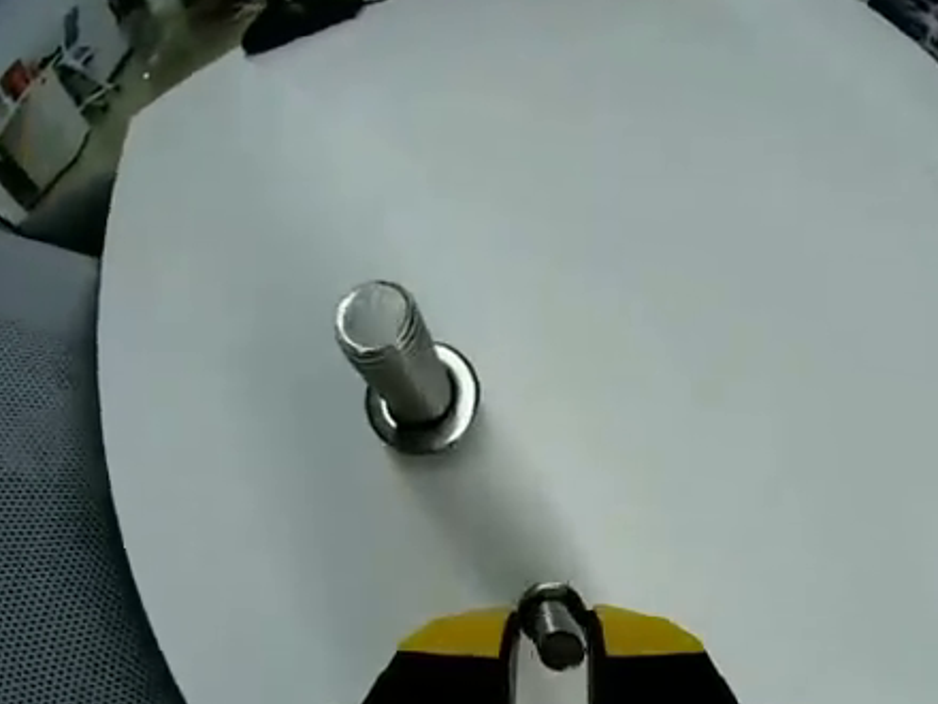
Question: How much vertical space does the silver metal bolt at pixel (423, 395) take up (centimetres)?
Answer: 6.8

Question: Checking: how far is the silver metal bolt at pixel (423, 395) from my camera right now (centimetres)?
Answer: 12.0

